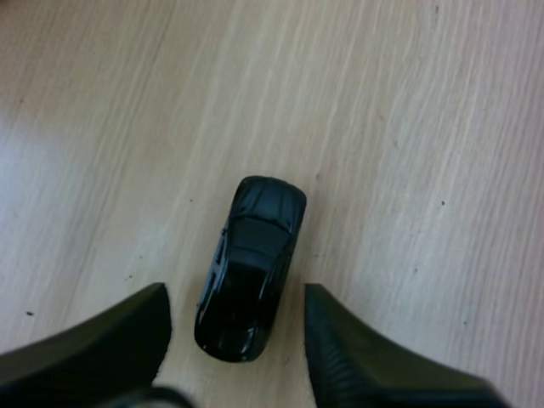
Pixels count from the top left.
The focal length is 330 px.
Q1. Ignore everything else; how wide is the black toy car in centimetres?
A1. 2.7cm

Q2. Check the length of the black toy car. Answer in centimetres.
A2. 6.8cm

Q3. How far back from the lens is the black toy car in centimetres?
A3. 11.3cm

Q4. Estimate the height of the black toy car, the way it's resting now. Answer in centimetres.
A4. 2.4cm

